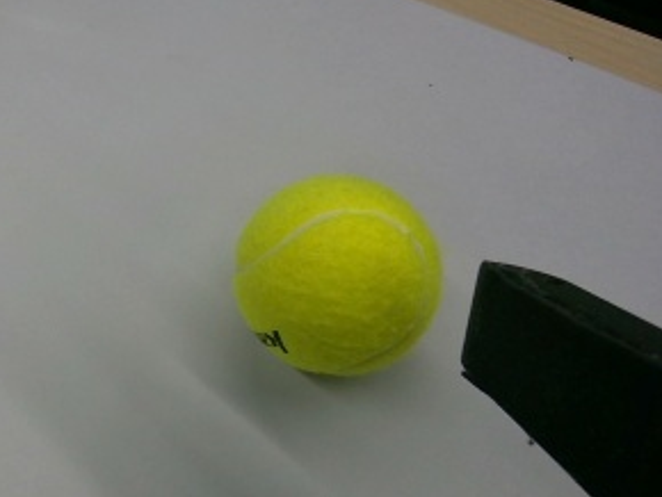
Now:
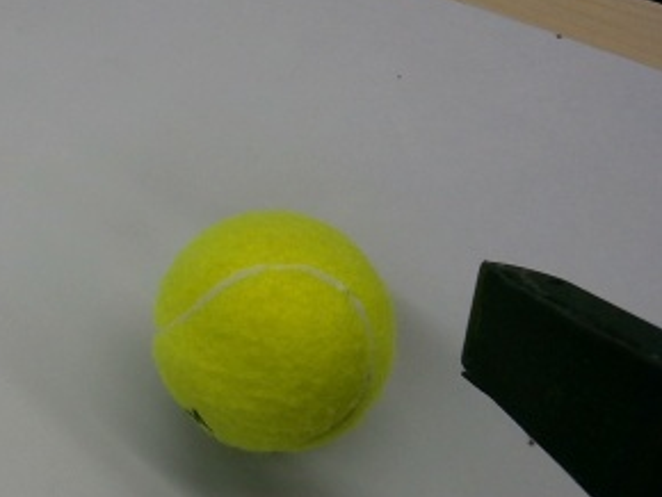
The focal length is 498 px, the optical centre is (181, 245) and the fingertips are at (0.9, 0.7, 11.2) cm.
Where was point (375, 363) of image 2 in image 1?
[429, 295]
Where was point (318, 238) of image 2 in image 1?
[384, 193]
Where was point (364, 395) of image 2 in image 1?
[419, 322]
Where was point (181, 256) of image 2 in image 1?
[265, 206]
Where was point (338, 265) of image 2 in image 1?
[402, 214]
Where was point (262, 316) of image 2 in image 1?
[343, 247]
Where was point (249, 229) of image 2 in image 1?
[327, 184]
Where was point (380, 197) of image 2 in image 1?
[415, 184]
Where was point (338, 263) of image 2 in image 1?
[401, 213]
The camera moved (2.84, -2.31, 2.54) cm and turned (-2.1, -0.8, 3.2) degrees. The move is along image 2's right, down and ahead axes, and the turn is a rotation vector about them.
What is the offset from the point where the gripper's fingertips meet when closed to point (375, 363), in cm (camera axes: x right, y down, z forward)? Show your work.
Same point in image 1: (429, 295)
Lens distortion: small
Without the rotation = (429, 295) rotated by (2.1, 0.8, -3.2) degrees = (439, 263)
Disparity in y = 263 - 363 = -100 px
Pixels from centre = 263 - 245 = 18 px
Depth = (focal length · move down - pixels from centre · move ahead) / disparity = (498 · (-2.31) - 18 · 2.54) / (-100) = (-1150.38 - 45.72) / (-100) = -1196.1 / (-100) = 12.0 cm
Right of the camera = (x - centre x) · depth / focal length = (375 - 181) · 12.0 / 498 = 4.7 cm
Down from the camera = (y - centre y) · depth / focal length = (363 - 245) · 12.0 / 498 = 2.8 cm
Offset = (right, down, depth) - fingertips = (4.7, 2.8, 12.0) - (0.9, 0.7, 11.2) = (3.8, 2.1, 0.8) cm
Would the fingertips close on that exact spot? no
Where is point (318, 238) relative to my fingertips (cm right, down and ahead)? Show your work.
Same point in image 1: (384, 193)
Lens distortion: small
Without the rotation = (384, 193) rotated by (2.1, 0.8, -3.2) degrees = (389, 163)
Disparity in y = 163 - 238 = -75 px
Pixels from centre = 163 - 245 = -82 px
Depth = (focal length · move down - pixels from centre · move ahead) / disparity = (498 · (-2.31) - (-82) · 2.54) / (-75) = (-1150.38 - (-208.28)) / (-75) = -942.1 / (-75) = 12.6 cm
Right of the camera = (x - centre x) · depth / focal length = (318 - 181) · 12.6 / 498 = 3.5 cm
Down from the camera = (y - centre y) · depth / focal length = (238 - 245) · 12.6 / 498 = -0.2 cm
Offset = (right, down, depth) - fingertips = (3.5, -0.2, 12.6) - (0.9, 0.7, 11.2) = (2.6, -0.9, 1.4) cm
Would the fingertips close on that exact spot? no
